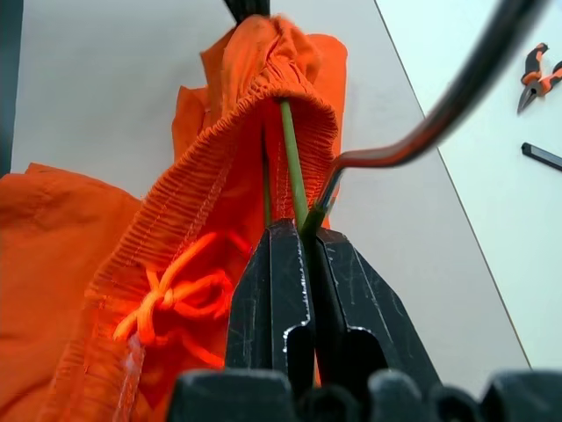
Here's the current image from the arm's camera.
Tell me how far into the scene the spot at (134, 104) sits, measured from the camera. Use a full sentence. Relative to the camera, the spot at (134, 104) sits at a depth of 29.9 cm.
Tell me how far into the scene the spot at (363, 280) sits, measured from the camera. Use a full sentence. Relative to the camera, the spot at (363, 280) sits at a depth of 6.8 cm.
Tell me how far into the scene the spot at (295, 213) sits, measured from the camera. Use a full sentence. Relative to the camera, the spot at (295, 213) sits at a depth of 9.6 cm.
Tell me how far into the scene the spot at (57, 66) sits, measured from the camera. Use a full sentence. Relative to the camera, the spot at (57, 66) sits at a depth of 29.7 cm.
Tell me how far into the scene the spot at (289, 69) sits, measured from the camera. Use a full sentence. Relative to the camera, the spot at (289, 69) sits at a depth of 14.2 cm.
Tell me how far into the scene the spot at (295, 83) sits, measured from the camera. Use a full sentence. Relative to the camera, the spot at (295, 83) sits at a depth of 12.7 cm.
